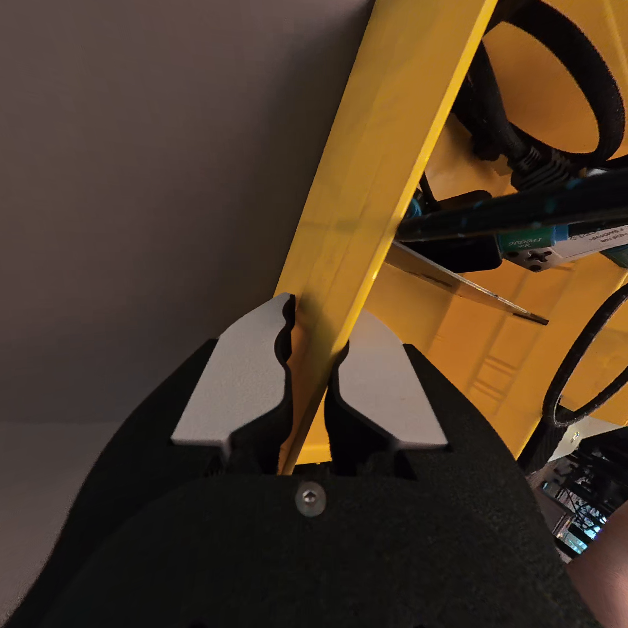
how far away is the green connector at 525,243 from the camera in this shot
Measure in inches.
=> about 6.3 in
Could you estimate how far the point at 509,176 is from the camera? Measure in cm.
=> about 21.5 cm
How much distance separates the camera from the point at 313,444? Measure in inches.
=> about 9.0 in
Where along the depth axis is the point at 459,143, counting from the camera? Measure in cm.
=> about 19.1 cm
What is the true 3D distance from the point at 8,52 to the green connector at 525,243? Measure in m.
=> about 0.256 m
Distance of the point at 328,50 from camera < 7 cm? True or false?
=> false
